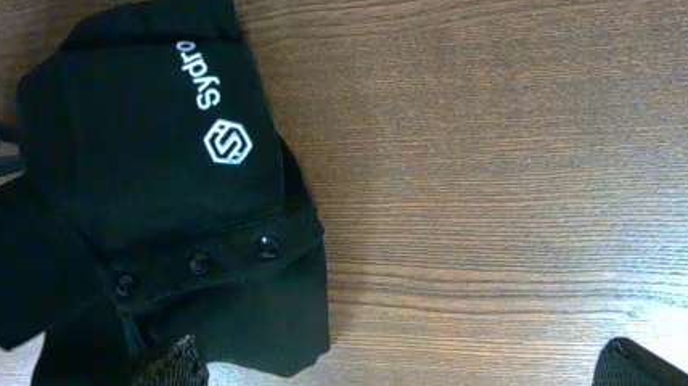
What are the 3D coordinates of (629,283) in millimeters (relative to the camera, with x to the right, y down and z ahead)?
(159, 51, 276)

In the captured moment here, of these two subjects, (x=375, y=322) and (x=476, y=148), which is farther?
(x=375, y=322)

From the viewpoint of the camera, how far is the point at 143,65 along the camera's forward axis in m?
0.269

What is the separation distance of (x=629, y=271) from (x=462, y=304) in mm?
97

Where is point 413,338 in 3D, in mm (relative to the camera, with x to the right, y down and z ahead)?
(45, 91, 329)

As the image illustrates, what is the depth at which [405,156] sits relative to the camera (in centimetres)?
29.9

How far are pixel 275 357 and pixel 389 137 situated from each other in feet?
0.465

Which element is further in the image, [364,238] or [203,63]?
[364,238]

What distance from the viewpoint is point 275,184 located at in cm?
28.1

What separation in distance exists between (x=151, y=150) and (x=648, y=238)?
262 millimetres

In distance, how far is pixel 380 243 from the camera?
12.56 inches

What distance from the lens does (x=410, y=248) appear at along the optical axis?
31.3 cm

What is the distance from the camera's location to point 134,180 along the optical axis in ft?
0.874

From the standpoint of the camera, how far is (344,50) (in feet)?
0.969

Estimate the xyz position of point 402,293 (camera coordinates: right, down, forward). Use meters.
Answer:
(0.037, 0.062, 0.323)

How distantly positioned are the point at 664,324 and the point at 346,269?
0.187 meters

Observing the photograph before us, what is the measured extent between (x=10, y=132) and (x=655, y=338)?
1.346ft

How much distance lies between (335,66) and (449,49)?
0.218ft

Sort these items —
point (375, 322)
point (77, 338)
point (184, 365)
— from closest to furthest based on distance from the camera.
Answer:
1. point (184, 365)
2. point (77, 338)
3. point (375, 322)

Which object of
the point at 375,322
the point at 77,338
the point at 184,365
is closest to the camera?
the point at 184,365

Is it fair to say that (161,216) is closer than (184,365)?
No

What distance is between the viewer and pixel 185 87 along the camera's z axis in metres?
0.269

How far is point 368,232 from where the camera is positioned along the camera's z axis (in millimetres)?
320
